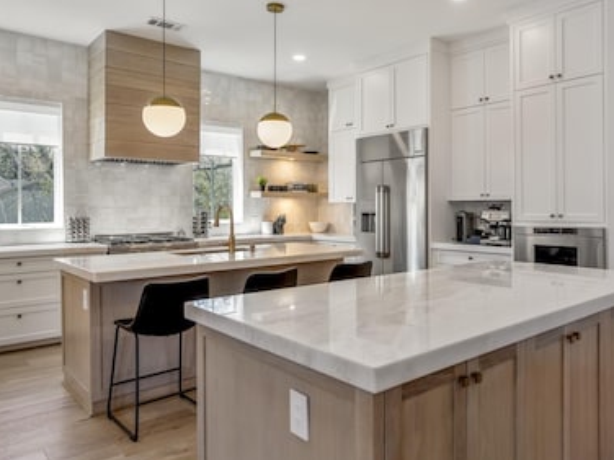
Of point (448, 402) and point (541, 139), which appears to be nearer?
point (448, 402)

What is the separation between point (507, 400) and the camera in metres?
1.53

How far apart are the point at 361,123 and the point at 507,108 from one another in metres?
1.73

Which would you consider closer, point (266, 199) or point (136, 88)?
point (136, 88)

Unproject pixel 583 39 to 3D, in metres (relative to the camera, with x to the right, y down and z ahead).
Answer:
(2.11, -1.45, 3.64)

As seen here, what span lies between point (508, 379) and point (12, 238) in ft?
16.0

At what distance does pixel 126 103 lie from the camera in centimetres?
506

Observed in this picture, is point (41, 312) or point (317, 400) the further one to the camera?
point (41, 312)

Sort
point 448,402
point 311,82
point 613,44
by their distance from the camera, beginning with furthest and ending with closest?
point 311,82
point 613,44
point 448,402

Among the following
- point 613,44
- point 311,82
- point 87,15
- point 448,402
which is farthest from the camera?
point 311,82

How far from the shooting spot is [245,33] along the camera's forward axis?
4.89 metres

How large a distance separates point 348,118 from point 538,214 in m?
2.98

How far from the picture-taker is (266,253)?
3790 mm

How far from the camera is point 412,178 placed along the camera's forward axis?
5.10 m

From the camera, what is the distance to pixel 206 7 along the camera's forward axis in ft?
14.0

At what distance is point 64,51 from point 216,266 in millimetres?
3379

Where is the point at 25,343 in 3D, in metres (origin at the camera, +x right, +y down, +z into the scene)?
(-2.42, 0.97, 4.71)

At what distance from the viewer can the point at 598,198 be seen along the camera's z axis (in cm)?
361

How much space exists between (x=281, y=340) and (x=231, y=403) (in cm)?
47

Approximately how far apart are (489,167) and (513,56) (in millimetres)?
1076

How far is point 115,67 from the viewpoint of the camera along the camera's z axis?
4981 mm

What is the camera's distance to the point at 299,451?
1437 mm

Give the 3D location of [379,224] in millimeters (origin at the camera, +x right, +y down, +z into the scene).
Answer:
(799, -68, 5439)
